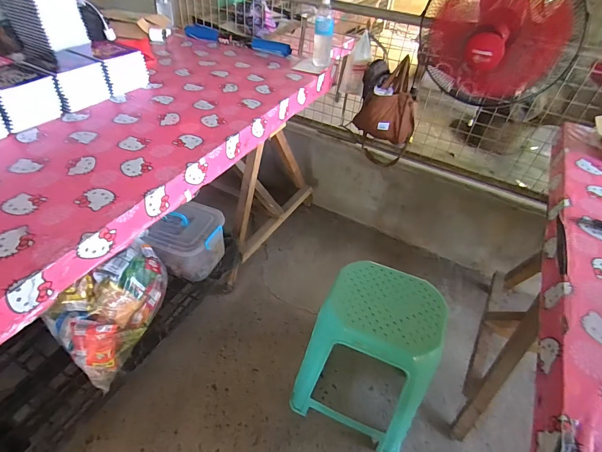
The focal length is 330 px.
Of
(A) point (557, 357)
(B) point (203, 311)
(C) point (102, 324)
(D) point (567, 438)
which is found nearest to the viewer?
(D) point (567, 438)

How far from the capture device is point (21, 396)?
3.228ft

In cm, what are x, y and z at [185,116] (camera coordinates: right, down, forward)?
(-38.9, -36.9, 111.8)

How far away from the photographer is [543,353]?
2.098 ft

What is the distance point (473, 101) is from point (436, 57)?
24.3 centimetres

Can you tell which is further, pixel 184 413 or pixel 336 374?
pixel 336 374

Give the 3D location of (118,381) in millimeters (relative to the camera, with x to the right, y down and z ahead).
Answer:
(-618, 528, 1132)

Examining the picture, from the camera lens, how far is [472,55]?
1017 millimetres

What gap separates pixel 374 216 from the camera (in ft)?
6.915

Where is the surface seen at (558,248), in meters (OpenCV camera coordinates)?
(0.614, 0.054, 0.794)

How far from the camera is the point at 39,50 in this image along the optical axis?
3.964ft

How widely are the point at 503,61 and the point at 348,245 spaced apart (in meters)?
1.173

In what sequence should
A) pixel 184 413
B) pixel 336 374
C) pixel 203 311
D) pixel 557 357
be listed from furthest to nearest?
pixel 203 311
pixel 336 374
pixel 184 413
pixel 557 357

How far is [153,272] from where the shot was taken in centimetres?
108.7

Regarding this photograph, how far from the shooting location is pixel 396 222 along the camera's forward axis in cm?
206.3

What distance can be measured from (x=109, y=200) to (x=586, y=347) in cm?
102.1

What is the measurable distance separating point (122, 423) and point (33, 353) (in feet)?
1.334

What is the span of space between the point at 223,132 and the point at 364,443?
1.192 metres

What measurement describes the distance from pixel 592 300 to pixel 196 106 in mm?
1211

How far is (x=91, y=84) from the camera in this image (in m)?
1.123

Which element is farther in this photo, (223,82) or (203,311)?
(203,311)

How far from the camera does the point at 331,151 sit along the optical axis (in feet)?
6.257

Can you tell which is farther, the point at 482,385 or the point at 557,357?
the point at 482,385
